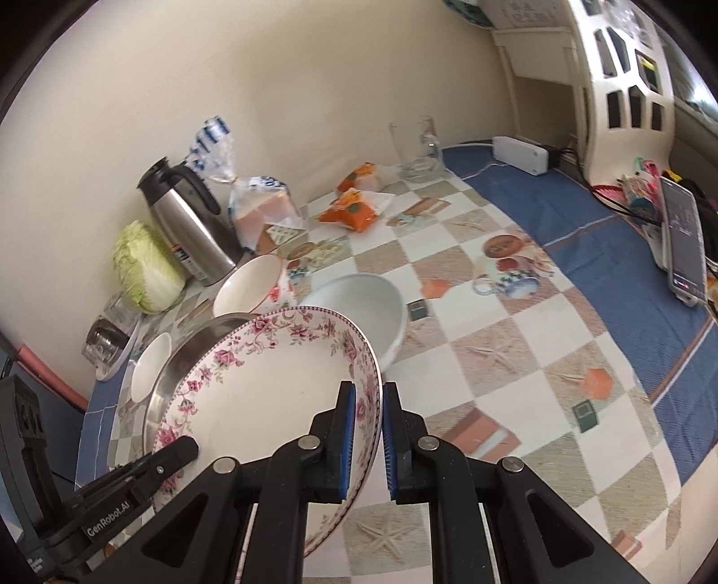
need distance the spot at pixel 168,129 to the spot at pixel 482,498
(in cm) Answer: 70.7 cm
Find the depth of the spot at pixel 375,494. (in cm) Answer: 18.5 cm
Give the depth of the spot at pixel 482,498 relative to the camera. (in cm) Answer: 6.3 cm
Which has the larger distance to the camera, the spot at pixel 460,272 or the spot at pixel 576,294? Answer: the spot at pixel 460,272
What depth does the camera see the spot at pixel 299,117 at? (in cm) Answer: 44.0 cm
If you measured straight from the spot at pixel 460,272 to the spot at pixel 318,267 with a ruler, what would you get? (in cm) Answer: 20.6 cm
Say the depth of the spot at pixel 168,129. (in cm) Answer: 36.9 cm
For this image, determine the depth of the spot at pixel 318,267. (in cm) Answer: 40.0 cm
